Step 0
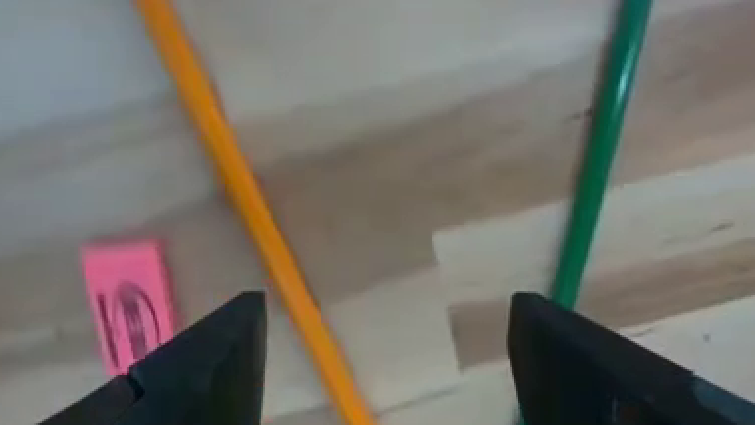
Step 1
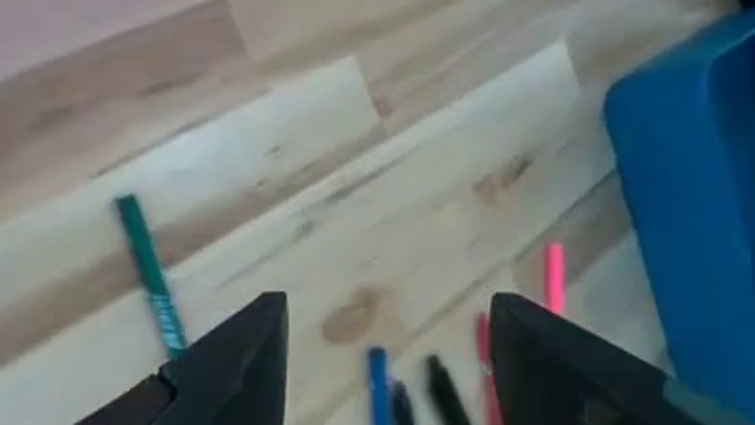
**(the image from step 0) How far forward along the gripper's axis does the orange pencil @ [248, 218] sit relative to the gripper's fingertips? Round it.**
About 0.07 m

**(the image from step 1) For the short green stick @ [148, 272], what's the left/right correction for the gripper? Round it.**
Left by 0.08 m

